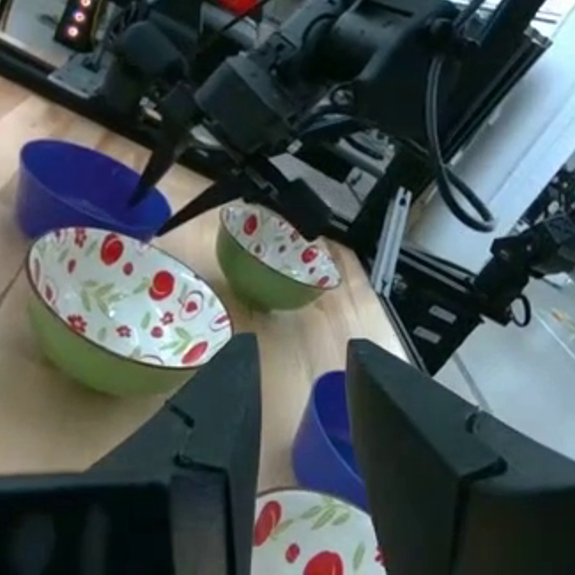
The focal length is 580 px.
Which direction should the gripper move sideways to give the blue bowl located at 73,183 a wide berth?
right
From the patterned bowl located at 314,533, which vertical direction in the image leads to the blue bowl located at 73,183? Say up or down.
up
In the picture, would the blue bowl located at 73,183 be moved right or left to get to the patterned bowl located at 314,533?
right
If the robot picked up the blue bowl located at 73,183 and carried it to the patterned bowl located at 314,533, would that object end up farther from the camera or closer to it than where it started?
closer
